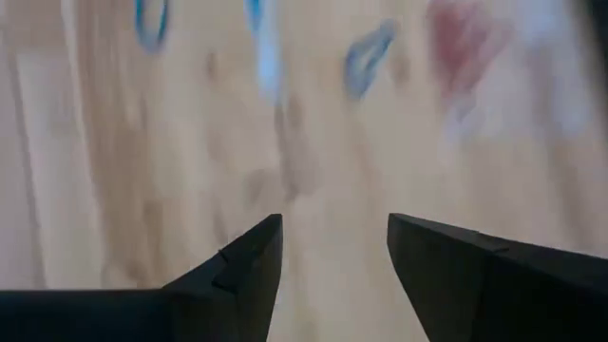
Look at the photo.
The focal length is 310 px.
> What is the depth value of pixel (521, 18) (cm)? Roughly is fine. Don't use digits.
Thirty-four centimetres
> What is the distance between the camera and pixel (51, 239) (cm)? Roughly is fine. Don't use digits.
Twenty-seven centimetres
> pixel (412, 279) or pixel (279, 328) nearer to camera
Pixel (412, 279)
> what depth is pixel (515, 212) at
Report lengths in cm. Roughly is fine. Don't use digits.
Thirty-two centimetres
> What's the camera depth reading for pixel (247, 62) (cm)? Roughly is fine. Don't use digits.
Thirty centimetres
> How far back from the lens is pixel (349, 50) (cm)? Roughly is fine. Don't use digits.
Thirty-two centimetres
> How far do you reckon pixel (279, 328) is from pixel (515, 212) (cm)? Roughly is fine. Don't use digits.
Twenty-seven centimetres
